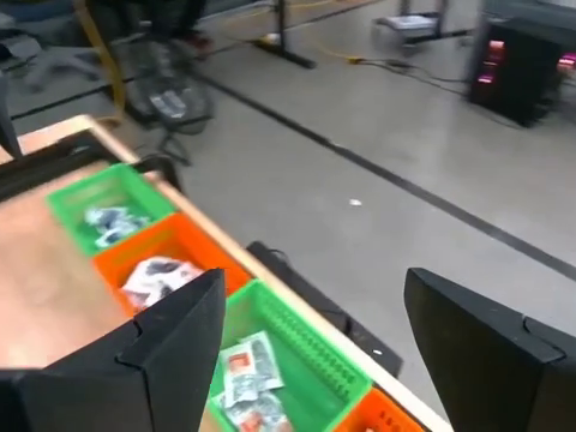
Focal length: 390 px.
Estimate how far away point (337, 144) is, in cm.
222.2
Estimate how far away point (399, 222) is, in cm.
174.5
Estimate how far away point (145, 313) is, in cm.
7.7
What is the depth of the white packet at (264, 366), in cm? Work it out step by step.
Actual span ≈ 5.7 cm
Endpoints: (253, 335), (272, 388)
Apparent span = √((272 - 253)² + (388 - 335)²) = 56 px
Depth = focal length × actual span / apparent span = 390 × 5.7 / 56 = 39.7 cm
